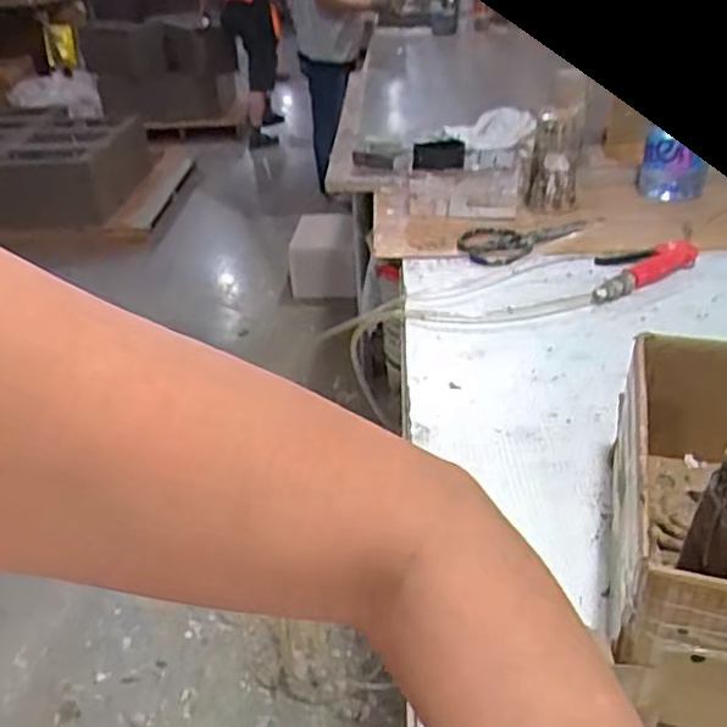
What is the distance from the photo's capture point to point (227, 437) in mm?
201

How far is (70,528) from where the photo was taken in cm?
18.1

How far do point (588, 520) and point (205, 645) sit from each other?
1.162 meters

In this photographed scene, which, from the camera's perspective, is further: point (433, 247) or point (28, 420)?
point (433, 247)

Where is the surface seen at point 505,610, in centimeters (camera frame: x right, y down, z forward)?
(4.8, 8.4, 24.0)

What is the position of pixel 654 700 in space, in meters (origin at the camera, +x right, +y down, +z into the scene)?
(0.169, 0.196, 0.407)

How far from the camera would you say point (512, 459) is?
0.631m

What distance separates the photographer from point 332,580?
0.734 feet

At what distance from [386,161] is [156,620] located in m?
1.071

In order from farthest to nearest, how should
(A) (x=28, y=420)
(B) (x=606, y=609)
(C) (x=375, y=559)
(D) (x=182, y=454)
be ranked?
(B) (x=606, y=609)
(C) (x=375, y=559)
(D) (x=182, y=454)
(A) (x=28, y=420)

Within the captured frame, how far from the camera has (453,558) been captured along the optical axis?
238 mm

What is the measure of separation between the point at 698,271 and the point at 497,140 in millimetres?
482

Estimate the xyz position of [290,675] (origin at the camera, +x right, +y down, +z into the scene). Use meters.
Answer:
(-0.146, 0.626, 1.410)

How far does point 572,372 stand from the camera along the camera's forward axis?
0.734 metres

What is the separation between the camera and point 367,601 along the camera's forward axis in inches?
9.30

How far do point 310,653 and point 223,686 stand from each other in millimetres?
183

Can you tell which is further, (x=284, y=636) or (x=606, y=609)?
(x=284, y=636)

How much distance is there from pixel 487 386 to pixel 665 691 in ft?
1.171

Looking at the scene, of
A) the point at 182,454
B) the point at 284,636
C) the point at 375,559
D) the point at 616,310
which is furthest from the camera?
the point at 284,636

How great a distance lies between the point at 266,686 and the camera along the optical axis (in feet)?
4.578

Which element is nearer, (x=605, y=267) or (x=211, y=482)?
(x=211, y=482)

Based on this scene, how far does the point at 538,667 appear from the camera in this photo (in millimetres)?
234

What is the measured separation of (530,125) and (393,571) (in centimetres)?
113.1
